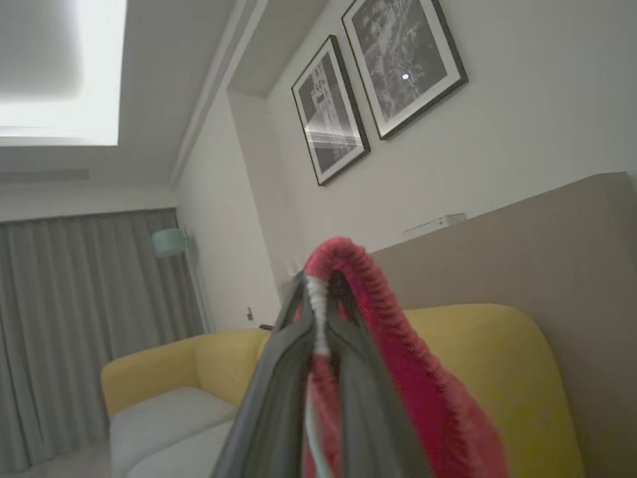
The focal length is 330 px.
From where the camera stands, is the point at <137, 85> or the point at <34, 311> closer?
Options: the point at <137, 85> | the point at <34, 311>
the point at <137, 85>
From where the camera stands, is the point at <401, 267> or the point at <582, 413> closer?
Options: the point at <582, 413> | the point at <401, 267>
the point at <582, 413>
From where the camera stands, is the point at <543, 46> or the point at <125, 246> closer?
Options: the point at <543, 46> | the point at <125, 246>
the point at <543, 46>
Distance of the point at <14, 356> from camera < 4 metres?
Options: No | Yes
Yes
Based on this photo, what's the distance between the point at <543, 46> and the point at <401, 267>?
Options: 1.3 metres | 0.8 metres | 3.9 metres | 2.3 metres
0.8 metres
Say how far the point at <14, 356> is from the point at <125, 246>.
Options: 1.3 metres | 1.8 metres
1.3 metres
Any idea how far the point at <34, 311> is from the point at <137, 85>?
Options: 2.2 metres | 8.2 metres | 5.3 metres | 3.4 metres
2.2 metres
